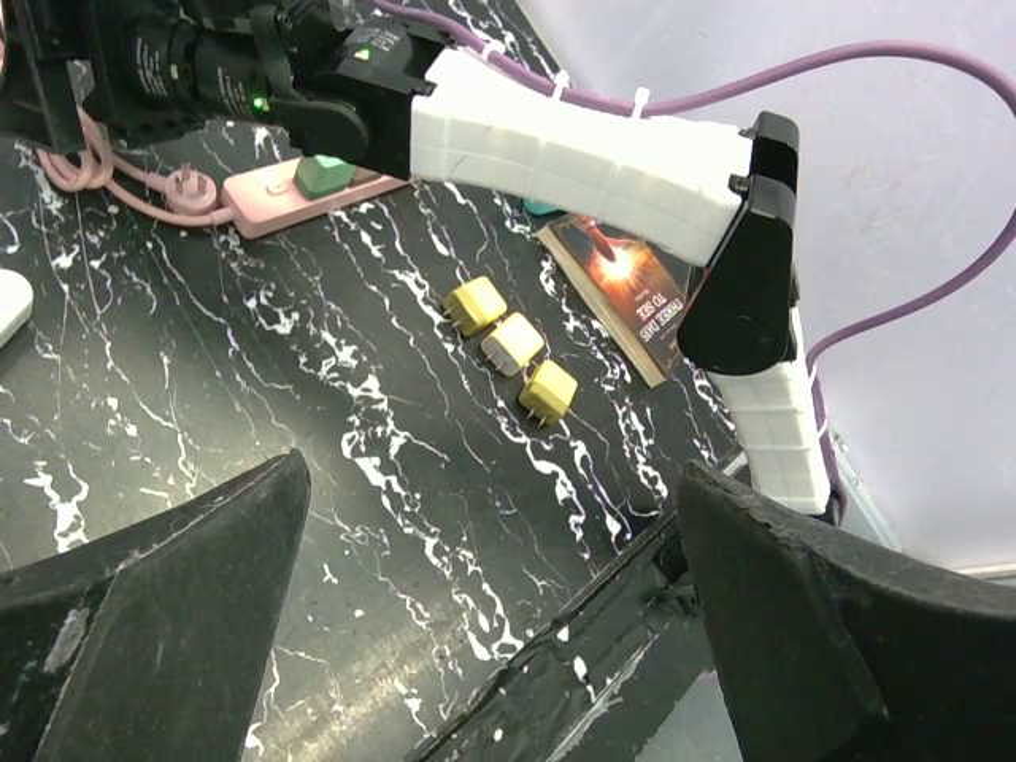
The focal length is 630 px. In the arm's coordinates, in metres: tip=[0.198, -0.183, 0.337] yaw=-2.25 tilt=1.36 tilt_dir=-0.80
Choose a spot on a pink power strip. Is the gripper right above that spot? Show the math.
Pink power strip: pixel (261, 197)
Where the gripper would land: (233, 603)
Offset right in the picture ≈ -0.041 m (measured parallel to the ground, though from here the point appears right of the landing spot)
Offset up in the picture ≈ 0.301 m
Picture right, in the arm's axes = (cos(yaw), sin(yaw)) = (cos(-2.25), sin(-2.25)) = (-0.628, -0.778)
Picture up, in the arm's axes = (-sin(yaw), cos(yaw)) = (0.778, -0.628)
Move = offset right * picture right + offset up * picture up = -0.041 * (-0.628, -0.778) + 0.301 * (0.778, -0.628) = (0.260, -0.157) m
Target = tip + move = (0.198, -0.183) + (0.260, -0.157) = (0.458, -0.340) m
Length of the move = sqrt(0.260^2 + (-0.157)^2) = 0.304 m
Lined up (within 0.02 m)? 0.304 >= 0.02, so no
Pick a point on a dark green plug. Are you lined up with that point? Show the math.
Dark green plug: pixel (327, 172)
Where the gripper would land: (233, 603)
Offset right in the picture ≈ 0.001 m
Offset up in the picture ≈ 0.325 m
Picture right, in the arm's axes = (cos(yaw), sin(yaw)) = (cos(-2.25), sin(-2.25)) = (-0.628, -0.778)
Picture up, in the arm's axes = (-sin(yaw), cos(yaw)) = (0.778, -0.628)
Move = offset right * picture right + offset up * picture up = 0.001 * (-0.628, -0.778) + 0.325 * (0.778, -0.628) = (0.252, -0.205) m
Target = tip + move = (0.198, -0.183) + (0.252, -0.205) = (0.450, -0.388) m
Length of the move = sqrt(0.252^2 + (-0.205)^2) = 0.325 m
Lined up (within 0.02 m)? 0.325 >= 0.02, so no
